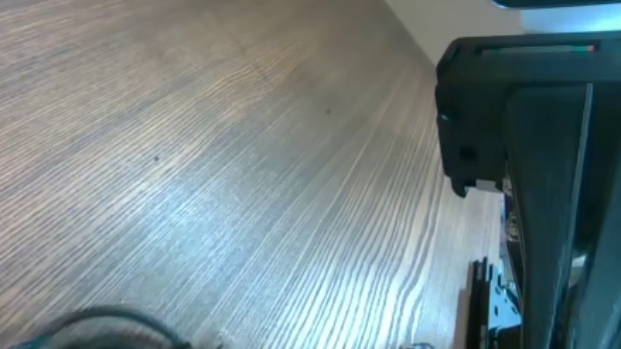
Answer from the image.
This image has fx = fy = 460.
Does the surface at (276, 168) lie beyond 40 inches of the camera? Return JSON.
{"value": false}
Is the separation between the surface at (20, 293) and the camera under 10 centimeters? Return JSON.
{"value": false}
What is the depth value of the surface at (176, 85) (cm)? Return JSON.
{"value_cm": 37.9}
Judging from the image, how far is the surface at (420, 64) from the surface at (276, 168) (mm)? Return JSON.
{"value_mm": 505}
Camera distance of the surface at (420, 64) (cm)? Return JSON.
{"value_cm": 82.7}
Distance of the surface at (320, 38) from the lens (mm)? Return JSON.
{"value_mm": 601}
